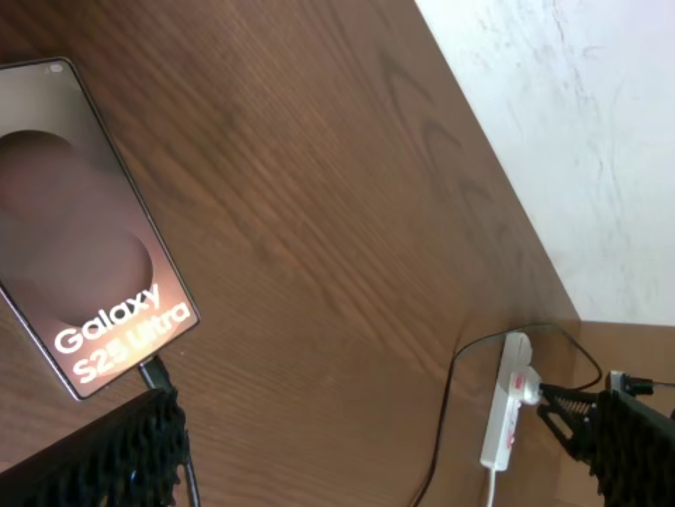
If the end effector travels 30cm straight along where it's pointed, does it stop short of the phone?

nope

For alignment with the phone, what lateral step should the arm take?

17.2cm to the left

